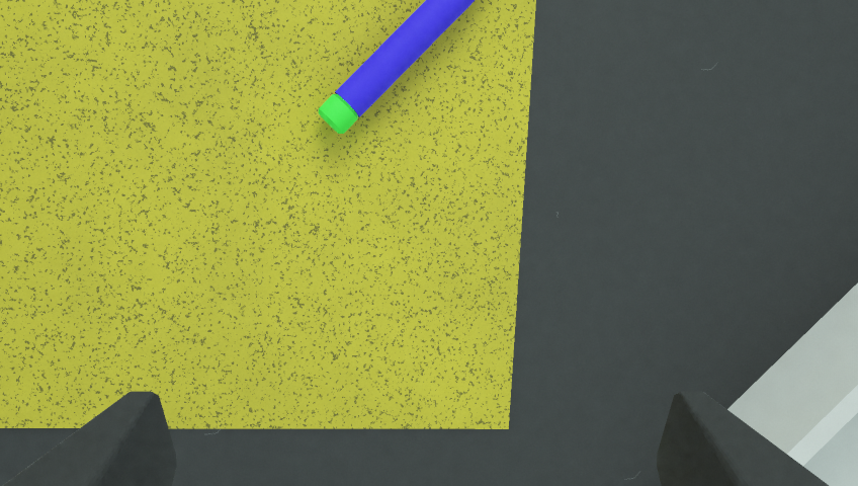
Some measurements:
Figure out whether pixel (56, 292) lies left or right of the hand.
Left
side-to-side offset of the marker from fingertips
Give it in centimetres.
Left by 0.9 centimetres
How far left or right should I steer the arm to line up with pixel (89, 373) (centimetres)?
Left by 10.7 centimetres
